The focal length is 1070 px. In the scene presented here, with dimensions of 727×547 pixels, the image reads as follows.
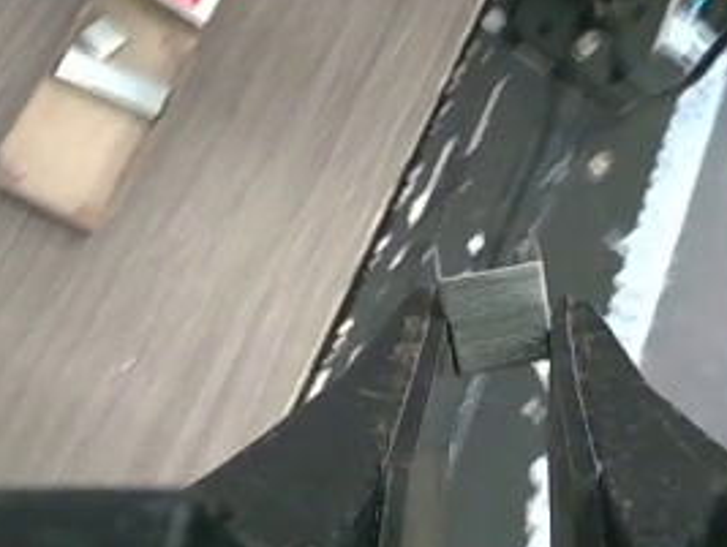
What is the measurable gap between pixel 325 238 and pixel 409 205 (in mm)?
39

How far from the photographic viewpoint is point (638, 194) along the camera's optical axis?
47.3 cm

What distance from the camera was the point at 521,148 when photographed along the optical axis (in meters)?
0.45

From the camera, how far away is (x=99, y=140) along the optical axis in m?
0.38

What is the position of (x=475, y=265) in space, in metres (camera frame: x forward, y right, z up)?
(0.435, 0.046, 0.004)

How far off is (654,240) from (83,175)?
0.24 meters

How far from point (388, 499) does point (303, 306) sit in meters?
0.32

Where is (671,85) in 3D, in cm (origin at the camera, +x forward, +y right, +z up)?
(49.2, 14.7, 8.9)

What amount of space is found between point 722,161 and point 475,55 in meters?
0.14

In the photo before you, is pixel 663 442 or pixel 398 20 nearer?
pixel 663 442

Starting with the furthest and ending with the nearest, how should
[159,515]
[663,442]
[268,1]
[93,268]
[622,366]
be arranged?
[268,1]
[93,268]
[622,366]
[663,442]
[159,515]

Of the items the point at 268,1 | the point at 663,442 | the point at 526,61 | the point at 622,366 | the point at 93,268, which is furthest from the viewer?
the point at 526,61

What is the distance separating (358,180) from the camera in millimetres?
421

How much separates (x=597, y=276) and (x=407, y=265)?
90 mm

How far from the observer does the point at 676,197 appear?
0.48m

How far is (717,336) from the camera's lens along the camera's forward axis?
476 millimetres

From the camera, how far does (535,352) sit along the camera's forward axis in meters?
0.13

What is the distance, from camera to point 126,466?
369mm

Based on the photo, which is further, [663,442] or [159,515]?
[663,442]

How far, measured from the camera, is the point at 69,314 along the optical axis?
37.0 cm

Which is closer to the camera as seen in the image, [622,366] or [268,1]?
[622,366]

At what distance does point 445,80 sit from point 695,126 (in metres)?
0.13

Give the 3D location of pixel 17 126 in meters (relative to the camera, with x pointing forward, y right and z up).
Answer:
(0.373, -0.115, 0.050)
